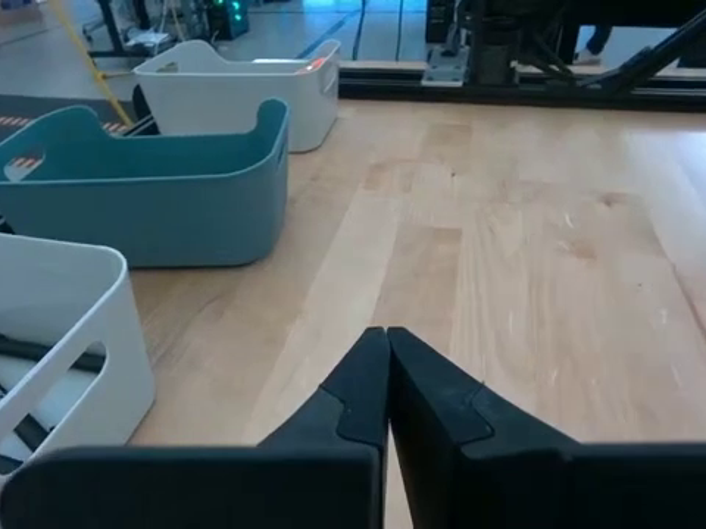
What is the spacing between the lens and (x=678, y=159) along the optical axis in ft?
1.446

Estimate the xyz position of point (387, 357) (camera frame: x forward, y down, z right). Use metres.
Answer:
(0.088, 0.017, 0.006)

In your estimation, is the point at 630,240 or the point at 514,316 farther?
the point at 630,240

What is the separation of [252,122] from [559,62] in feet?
1.195

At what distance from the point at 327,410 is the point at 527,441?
2.7 cm

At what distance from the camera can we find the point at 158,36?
13.516 feet

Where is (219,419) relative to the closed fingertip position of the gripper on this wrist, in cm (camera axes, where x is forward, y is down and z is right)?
(12.5, 5.7, -7.5)

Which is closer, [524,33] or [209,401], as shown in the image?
[209,401]

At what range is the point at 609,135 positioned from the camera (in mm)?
485

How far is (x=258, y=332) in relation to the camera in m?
0.283

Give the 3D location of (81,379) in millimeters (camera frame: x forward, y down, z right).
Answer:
(252, 62, -147)

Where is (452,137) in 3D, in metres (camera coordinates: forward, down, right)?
(0.501, -0.133, 0.104)

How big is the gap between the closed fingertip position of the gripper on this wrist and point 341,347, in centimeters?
16.5

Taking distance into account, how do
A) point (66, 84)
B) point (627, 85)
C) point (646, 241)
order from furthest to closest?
point (66, 84), point (627, 85), point (646, 241)

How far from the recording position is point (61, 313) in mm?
249

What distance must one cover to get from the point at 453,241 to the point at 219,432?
8.24 inches

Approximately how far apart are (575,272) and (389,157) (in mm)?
219

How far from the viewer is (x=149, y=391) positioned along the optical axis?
0.780ft

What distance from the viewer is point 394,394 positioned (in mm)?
89

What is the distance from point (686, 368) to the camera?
25.0 cm

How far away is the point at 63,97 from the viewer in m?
3.349

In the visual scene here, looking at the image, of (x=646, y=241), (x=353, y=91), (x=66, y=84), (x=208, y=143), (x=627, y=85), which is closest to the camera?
(x=646, y=241)

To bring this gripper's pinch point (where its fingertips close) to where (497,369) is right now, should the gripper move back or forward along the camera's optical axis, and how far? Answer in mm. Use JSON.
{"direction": "forward", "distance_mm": 145}

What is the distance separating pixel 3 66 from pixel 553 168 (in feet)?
17.065

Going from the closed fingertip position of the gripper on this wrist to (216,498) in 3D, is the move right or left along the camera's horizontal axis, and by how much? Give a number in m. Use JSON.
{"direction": "left", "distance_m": 0.019}

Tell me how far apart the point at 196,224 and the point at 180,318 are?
2.37 inches

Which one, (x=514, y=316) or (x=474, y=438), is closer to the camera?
(x=474, y=438)
